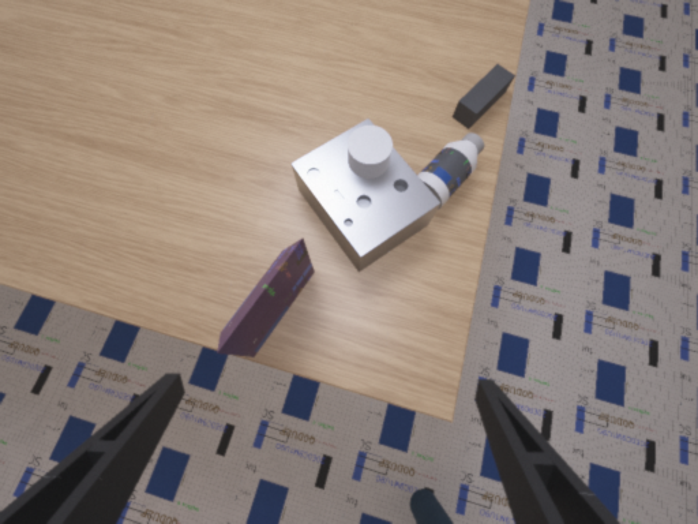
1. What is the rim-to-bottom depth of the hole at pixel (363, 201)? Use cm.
1.1
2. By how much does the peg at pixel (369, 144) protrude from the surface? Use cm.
3.0
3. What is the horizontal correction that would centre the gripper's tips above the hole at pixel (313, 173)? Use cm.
22.3
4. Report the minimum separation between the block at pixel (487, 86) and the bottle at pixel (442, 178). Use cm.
3.4
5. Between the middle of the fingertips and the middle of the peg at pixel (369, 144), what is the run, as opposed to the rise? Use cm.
24.1
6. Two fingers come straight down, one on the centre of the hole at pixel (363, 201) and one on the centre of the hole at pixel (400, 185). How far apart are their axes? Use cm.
4.7
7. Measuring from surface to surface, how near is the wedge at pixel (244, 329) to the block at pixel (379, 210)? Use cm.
4.5
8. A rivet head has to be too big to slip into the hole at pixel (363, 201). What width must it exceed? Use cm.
1.8
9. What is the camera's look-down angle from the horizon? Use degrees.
73
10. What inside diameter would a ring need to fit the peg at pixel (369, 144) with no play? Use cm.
4.9
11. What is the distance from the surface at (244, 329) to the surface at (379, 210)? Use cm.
19.0
